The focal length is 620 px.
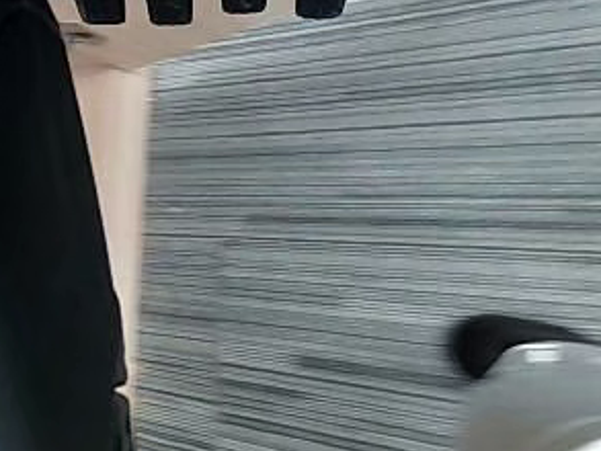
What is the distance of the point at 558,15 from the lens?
58.0cm

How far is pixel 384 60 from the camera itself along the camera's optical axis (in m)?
0.644

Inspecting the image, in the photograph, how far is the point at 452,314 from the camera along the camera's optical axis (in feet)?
2.001

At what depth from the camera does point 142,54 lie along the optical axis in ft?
2.050

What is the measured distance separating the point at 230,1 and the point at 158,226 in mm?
672

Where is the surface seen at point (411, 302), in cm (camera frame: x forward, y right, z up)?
(62.6, 10.3, -7.2)

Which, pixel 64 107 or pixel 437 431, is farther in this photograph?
pixel 437 431

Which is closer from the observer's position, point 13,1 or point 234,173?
point 13,1

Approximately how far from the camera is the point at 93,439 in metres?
0.063

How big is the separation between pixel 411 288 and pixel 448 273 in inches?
1.48

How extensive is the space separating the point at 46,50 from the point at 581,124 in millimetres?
588

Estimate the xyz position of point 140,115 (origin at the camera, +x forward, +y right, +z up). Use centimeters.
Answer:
(71.6, -19.2, 13.1)

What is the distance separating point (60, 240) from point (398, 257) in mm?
590

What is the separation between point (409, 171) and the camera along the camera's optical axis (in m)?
0.631

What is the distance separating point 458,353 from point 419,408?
64 millimetres

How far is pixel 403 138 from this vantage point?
2.079 feet

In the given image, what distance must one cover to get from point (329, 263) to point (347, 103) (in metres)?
0.170

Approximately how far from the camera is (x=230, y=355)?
0.704m

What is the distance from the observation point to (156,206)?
0.755 meters

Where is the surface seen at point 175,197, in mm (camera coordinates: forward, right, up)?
(746, -154, 33)
